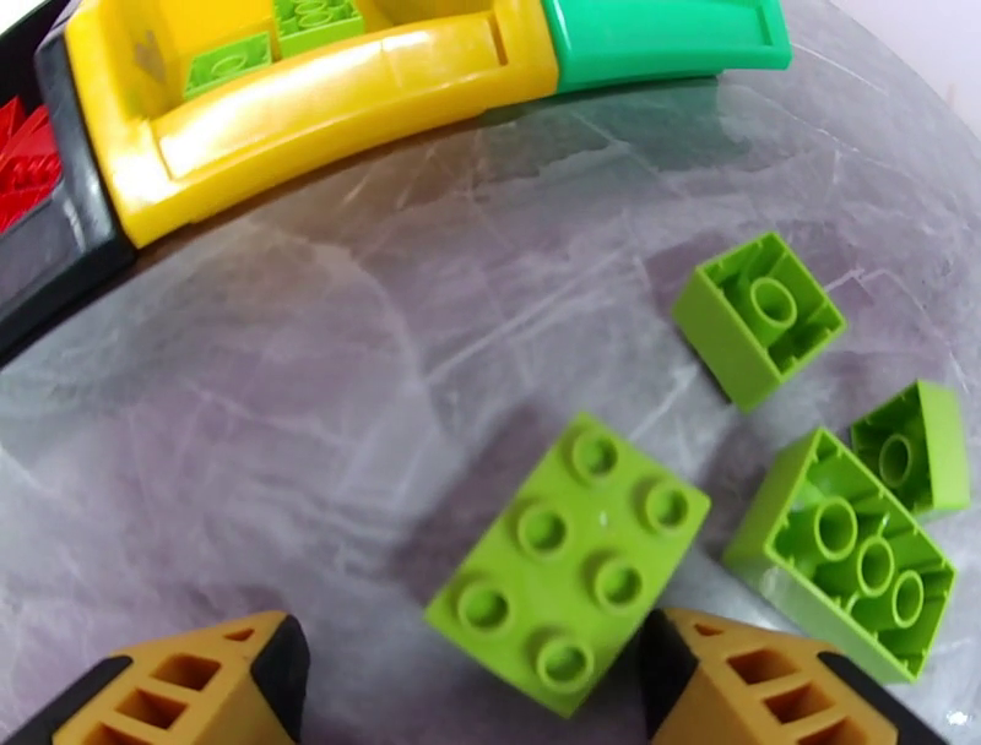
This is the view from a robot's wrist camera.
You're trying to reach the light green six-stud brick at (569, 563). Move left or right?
Right

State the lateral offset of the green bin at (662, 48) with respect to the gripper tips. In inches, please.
2.2 inches to the right

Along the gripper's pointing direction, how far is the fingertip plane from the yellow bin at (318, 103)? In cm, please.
6.5 centimetres

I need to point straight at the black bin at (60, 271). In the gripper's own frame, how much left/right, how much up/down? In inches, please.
4.2 inches to the left, 2.6 inches up

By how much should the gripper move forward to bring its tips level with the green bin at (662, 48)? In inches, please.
4.0 inches

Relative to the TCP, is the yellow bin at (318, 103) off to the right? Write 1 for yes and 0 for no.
0

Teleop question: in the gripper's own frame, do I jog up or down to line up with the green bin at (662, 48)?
Up

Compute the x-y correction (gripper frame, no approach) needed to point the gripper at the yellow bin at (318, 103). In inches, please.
1.5 inches to the left, 3.8 inches up

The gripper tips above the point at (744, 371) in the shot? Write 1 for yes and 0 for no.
0

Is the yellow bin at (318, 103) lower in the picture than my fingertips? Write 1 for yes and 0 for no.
0

